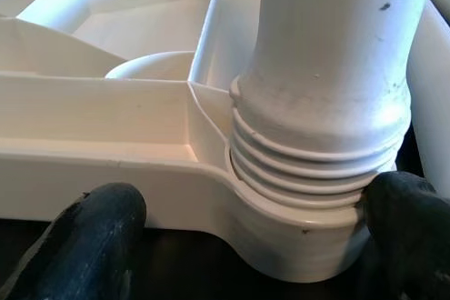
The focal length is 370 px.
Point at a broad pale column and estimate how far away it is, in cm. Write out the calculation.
Location: (323, 108)
Edges: (253, 58), (406, 86)
Span in the image = sqrt((406 - 253)^2 + (86 - 58)^2) = 156 px
True span ≈ 3.6 cm
Depth = focal length * true span / span in the image = 370 * 3.6 / 156 = 8.5 cm
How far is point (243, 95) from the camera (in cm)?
9.1
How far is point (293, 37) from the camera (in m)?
0.076
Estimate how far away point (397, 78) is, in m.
0.081
